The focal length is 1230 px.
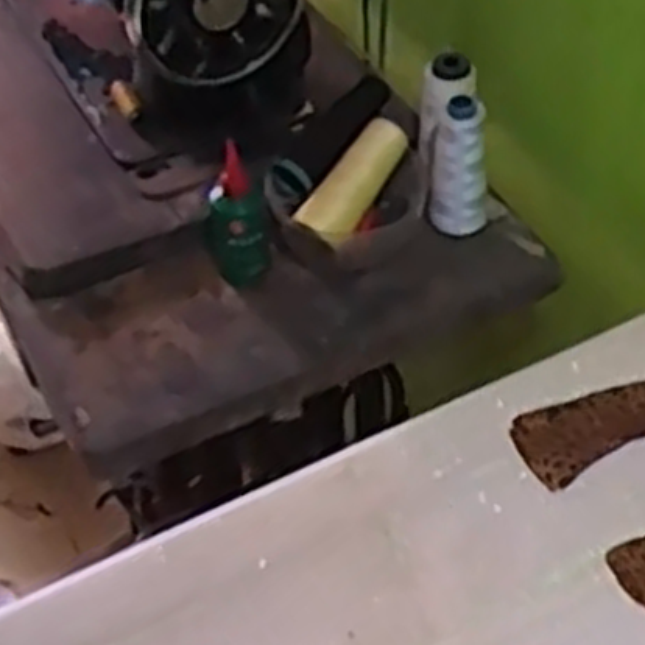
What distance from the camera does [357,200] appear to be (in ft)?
3.019

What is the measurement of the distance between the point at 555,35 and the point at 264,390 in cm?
34.7

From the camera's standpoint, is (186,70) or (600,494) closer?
(600,494)

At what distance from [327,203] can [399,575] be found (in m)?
0.302

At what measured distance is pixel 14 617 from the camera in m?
0.732

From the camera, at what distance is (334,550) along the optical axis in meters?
0.754

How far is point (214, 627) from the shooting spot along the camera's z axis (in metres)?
0.729

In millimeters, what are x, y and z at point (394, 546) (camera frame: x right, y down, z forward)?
(44, 136, 754)

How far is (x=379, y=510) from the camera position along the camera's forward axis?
0.770 metres

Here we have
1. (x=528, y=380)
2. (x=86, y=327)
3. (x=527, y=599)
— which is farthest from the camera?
(x=86, y=327)

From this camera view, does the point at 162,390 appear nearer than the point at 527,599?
No

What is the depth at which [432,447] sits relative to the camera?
795 millimetres

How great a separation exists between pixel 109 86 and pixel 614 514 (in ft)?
1.887

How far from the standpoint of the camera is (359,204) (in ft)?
3.028

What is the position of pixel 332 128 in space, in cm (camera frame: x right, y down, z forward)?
(0.8, -15.5, 98.0)

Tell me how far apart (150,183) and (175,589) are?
0.372 meters

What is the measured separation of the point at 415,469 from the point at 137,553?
18.1cm

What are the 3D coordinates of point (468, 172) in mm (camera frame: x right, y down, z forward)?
(110, -113, 926)

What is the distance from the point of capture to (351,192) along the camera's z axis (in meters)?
0.917

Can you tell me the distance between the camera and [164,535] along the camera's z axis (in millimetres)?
774

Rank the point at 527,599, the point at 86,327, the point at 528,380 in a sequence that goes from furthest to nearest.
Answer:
the point at 86,327 > the point at 528,380 > the point at 527,599

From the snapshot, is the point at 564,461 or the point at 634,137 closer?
the point at 564,461

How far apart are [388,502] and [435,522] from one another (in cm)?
3.2
